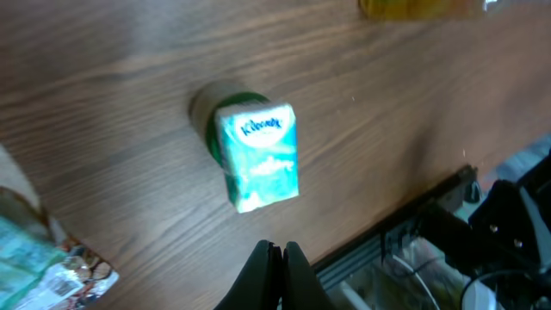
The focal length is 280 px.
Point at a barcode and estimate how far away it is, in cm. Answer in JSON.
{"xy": [62, 287], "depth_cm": 25.0}
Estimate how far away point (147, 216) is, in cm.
29.2
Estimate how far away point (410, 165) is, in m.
0.464
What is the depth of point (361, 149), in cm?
39.6
